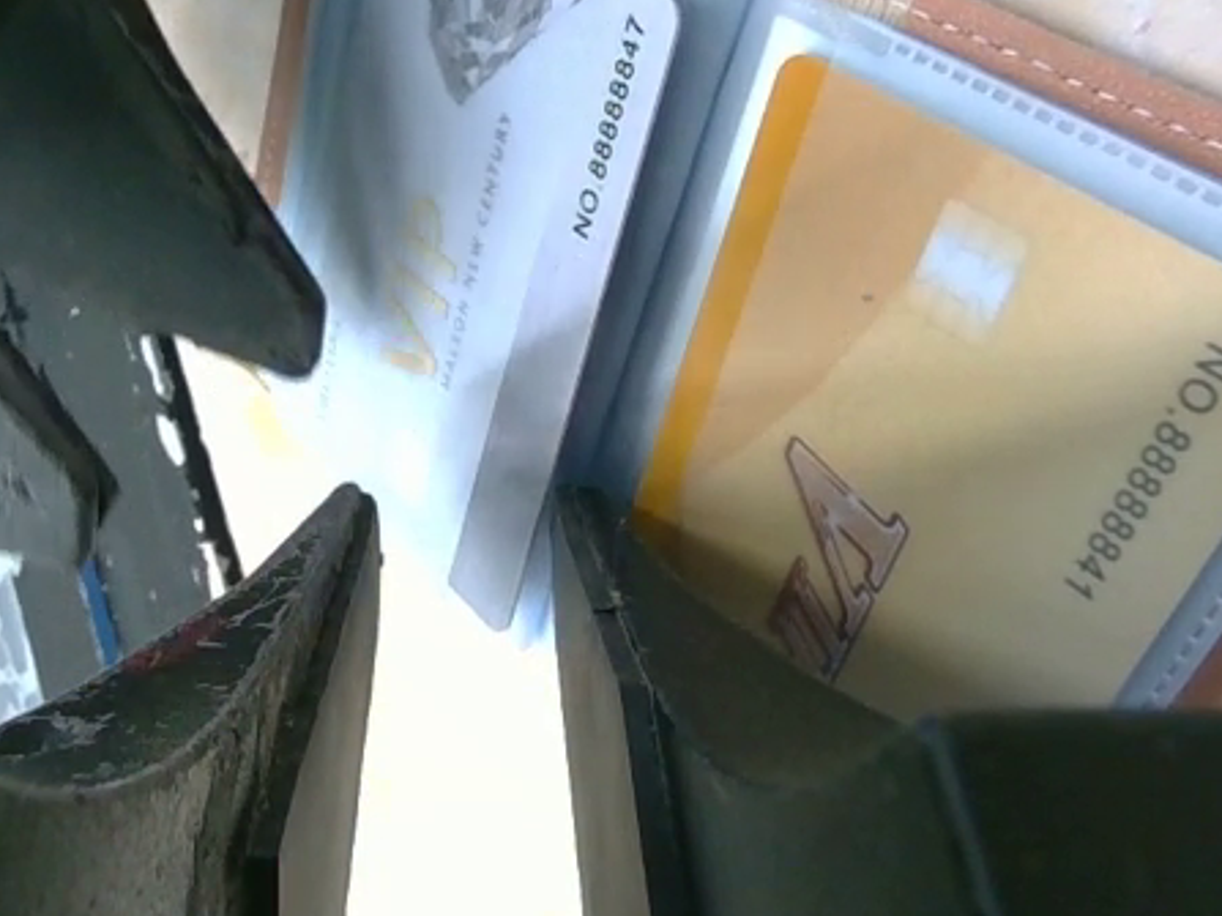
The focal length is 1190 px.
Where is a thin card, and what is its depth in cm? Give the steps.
Location: (996, 395)
Opposite edges: (699, 307), (1204, 563)
Span in the image = sqrt((1204 - 699)**2 + (563 - 307)**2) = 566 px
Physical span ~ 5.2 cm
Distance = focal length * physical span / span in the image = 1190 * 5.2 / 566 = 10.9 cm
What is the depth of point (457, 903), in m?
0.197
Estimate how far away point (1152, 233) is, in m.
0.095
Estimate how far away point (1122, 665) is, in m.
0.098
